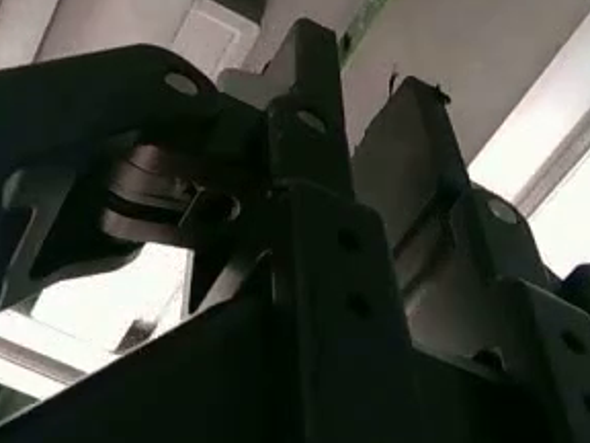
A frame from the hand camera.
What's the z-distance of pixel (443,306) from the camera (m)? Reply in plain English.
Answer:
Measured from the camera, pixel (443,306) is 0.117m away.
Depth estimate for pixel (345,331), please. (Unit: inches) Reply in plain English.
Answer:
The camera is separated from pixel (345,331) by 3.2in.
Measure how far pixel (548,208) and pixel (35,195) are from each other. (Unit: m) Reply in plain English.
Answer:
A string stretched from pixel (548,208) to pixel (35,195) would measure 0.187m.
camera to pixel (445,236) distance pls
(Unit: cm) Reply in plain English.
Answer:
In camera coordinates, pixel (445,236) has a depth of 12.3cm.
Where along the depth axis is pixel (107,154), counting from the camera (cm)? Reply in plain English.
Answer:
Pixel (107,154) appears at a camera distance of 10.2cm.
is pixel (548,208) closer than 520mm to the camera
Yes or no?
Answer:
yes
